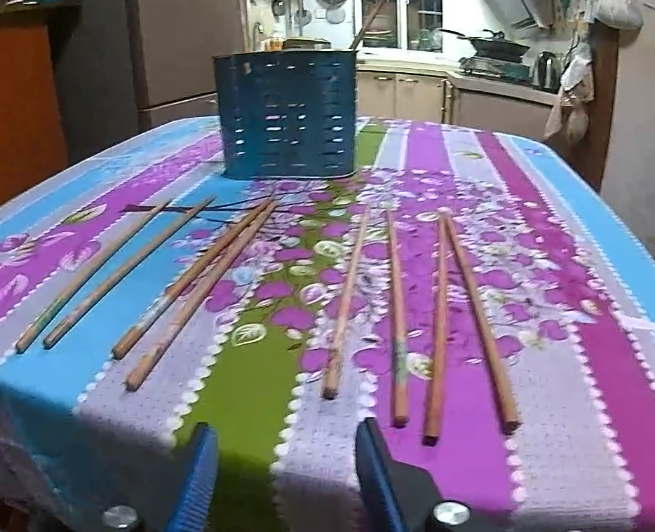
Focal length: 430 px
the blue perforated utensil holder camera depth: 427 millimetres
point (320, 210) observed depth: 383 millimetres
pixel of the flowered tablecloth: (599, 359)
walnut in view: NO
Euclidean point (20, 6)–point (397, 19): 3297 millimetres
